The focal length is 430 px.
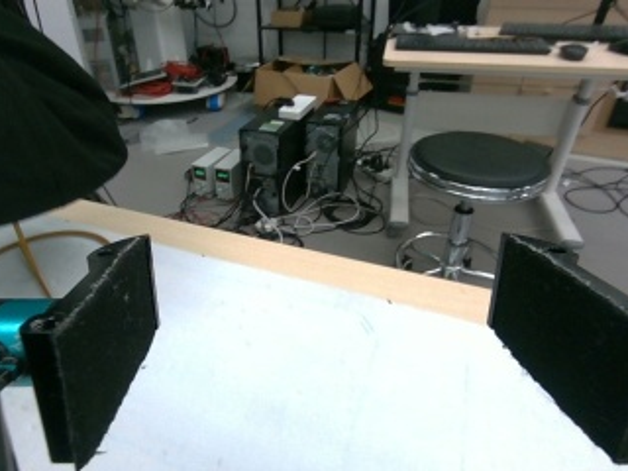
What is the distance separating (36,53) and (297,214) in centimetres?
138.3

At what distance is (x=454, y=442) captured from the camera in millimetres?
291

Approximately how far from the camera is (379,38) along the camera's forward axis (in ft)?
8.53

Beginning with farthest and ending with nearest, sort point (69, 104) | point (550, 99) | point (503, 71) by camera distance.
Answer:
1. point (550, 99)
2. point (503, 71)
3. point (69, 104)

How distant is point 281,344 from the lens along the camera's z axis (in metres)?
0.35

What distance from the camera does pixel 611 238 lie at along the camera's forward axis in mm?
1610

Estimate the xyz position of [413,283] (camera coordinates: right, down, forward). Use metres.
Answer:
(0.096, 0.047, 0.430)

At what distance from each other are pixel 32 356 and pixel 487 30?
1.81m

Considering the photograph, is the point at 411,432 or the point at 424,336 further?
the point at 424,336

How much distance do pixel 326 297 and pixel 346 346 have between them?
0.06 m

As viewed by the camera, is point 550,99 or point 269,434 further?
point 550,99

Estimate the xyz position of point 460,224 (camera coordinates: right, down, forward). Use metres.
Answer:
(0.386, -0.029, 1.172)

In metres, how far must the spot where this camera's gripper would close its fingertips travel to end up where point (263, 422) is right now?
0.23

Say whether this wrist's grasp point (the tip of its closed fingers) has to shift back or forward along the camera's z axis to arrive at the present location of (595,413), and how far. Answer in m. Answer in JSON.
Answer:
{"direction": "back", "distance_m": 0.038}

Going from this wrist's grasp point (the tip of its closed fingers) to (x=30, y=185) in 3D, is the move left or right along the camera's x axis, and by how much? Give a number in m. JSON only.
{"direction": "left", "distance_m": 0.199}

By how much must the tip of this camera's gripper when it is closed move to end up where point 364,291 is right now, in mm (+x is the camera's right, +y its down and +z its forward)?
(48, 47, 303)

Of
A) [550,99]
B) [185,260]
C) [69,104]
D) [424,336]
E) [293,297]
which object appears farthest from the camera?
[550,99]

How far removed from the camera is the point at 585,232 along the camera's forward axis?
1637mm

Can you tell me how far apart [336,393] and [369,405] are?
2.5 cm

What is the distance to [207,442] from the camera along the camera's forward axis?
0.28 metres

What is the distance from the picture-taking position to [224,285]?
415 millimetres

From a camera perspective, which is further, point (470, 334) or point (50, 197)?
point (470, 334)

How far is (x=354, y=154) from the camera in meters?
1.86

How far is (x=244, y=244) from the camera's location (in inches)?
18.92

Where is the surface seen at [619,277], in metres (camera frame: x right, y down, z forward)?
(0.968, 0.135, 1.437)

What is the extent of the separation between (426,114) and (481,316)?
1453 millimetres

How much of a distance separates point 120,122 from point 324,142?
1.60 metres
